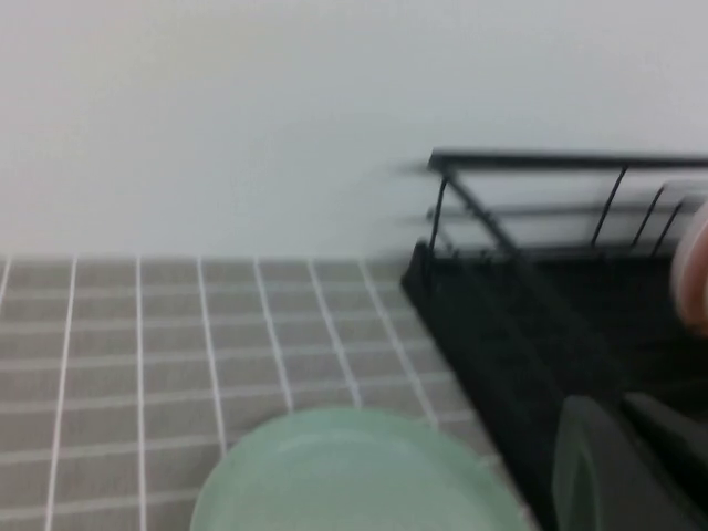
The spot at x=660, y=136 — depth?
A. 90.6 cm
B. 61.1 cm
B

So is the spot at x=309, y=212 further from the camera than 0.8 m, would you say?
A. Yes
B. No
B

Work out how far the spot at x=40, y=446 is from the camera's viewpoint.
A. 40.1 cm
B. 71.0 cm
A

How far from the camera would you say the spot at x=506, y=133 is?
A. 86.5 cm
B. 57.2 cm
B

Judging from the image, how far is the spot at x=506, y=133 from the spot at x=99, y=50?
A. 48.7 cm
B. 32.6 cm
B

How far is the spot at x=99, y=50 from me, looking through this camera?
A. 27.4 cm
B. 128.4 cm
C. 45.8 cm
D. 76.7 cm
C

